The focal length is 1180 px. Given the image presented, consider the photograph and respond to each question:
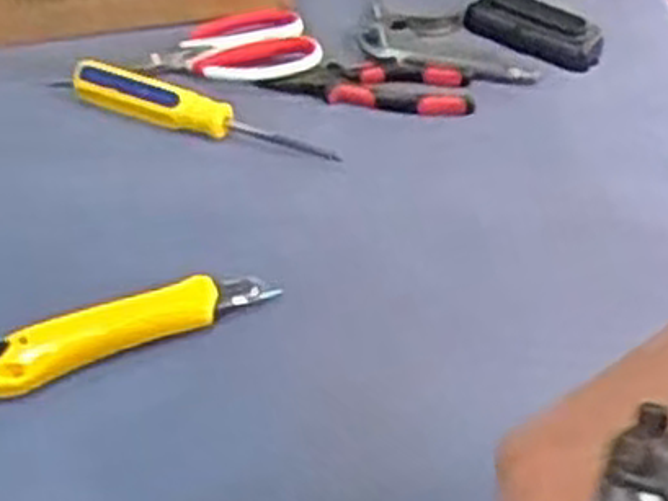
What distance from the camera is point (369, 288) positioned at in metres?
0.724

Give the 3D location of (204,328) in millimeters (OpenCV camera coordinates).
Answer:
(-73, 45, 682)

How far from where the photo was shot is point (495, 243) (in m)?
0.763

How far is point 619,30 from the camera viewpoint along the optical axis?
929 mm

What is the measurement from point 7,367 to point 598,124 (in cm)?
45.4

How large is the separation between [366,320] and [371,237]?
66 mm

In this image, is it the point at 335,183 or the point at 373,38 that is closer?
the point at 335,183

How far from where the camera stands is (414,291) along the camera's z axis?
72.9 cm

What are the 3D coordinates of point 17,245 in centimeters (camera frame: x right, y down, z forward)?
(-18.5, -0.3, 71.1)

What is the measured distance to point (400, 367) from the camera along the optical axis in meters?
0.682

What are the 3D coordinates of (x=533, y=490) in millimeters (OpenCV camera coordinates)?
(45, 55, 267)

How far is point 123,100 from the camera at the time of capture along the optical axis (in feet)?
2.746

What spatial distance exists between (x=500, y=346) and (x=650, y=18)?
1.195 ft

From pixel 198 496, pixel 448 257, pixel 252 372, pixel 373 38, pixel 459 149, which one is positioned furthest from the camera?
pixel 373 38

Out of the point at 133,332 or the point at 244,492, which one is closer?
the point at 244,492

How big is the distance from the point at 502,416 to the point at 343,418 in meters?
0.090

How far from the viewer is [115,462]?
60.7 cm

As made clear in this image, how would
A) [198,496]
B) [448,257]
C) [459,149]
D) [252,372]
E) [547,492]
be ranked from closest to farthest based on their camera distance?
[547,492]
[198,496]
[252,372]
[448,257]
[459,149]

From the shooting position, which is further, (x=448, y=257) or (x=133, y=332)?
(x=448, y=257)

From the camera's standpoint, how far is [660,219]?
784 millimetres

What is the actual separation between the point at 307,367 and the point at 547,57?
1.227ft

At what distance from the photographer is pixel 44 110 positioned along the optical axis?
84.8cm

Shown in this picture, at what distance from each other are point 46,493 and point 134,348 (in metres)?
0.106
